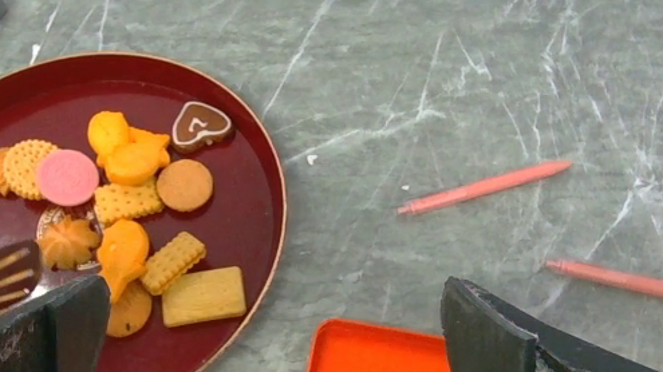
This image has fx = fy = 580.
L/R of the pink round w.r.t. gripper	Left
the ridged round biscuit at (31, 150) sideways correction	Left: 7.7 inches
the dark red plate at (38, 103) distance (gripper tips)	16.2 inches
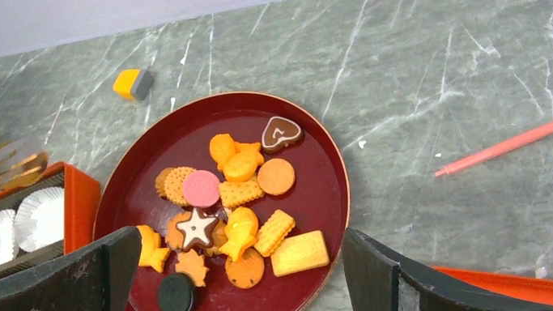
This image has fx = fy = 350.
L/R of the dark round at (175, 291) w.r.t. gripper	Left
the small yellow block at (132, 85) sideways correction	Left: 6.8 inches
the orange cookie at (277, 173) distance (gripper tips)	9.5 inches
